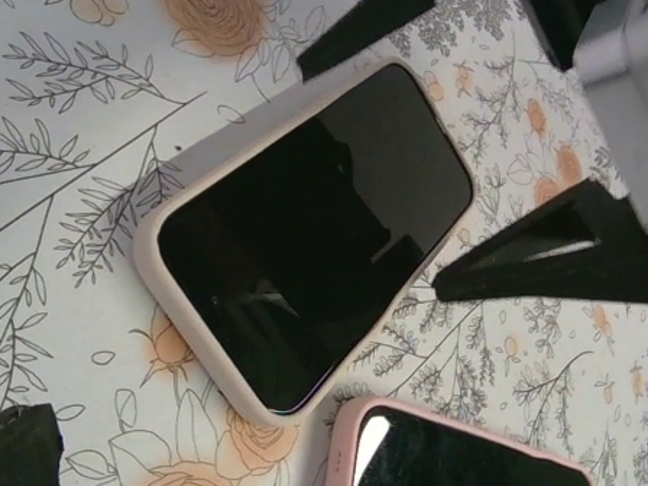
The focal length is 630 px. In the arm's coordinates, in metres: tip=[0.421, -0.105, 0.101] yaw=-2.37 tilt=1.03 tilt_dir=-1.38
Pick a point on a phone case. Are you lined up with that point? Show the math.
Phone case: pixel (232, 146)
Going straight down, the gripper lands at: (114, 444)
Gap right in the picture ≈ 0.029 m
Gap up in the picture ≈ 0.093 m
Picture right, in the arm's axes = (cos(yaw), sin(yaw)) = (cos(-2.37), sin(-2.37)) = (-0.717, -0.697)
Picture up, in the arm's axes = (-sin(yaw), cos(yaw)) = (0.697, -0.717)
Move = gap right · picture right + gap up · picture up = 0.029 · (-0.717, -0.697) + 0.093 · (0.697, -0.717) = (0.044, -0.087) m
Goal = tip + move = (0.421, -0.105) + (0.044, -0.087) = (0.465, -0.192) m
Distance to move = √(0.044² + (-0.087)²) = 0.097 m
Lined up (within 0.02 m)? 0.097 ≥ 0.02, so no
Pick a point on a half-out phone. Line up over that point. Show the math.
Half-out phone: pixel (292, 242)
Going straight down, the gripper lands at: (114, 444)
Gap right in the picture ≈ 0.048 m
Gap up in the picture ≈ 0.062 m
Picture right, in the arm's axes = (cos(yaw), sin(yaw)) = (cos(-2.37), sin(-2.37)) = (-0.717, -0.697)
Picture up, in the arm's axes = (-sin(yaw), cos(yaw)) = (0.697, -0.717)
Move = gap right · picture right + gap up · picture up = 0.048 · (-0.717, -0.697) + 0.062 · (0.697, -0.717) = (0.009, -0.078) m
Goal = tip + move = (0.421, -0.105) + (0.009, -0.078) = (0.430, -0.183) m
Distance to move = √(0.009² + (-0.078)²) = 0.079 m
Already lined up (within 0.02 m)? 0.079 ≥ 0.02, so no
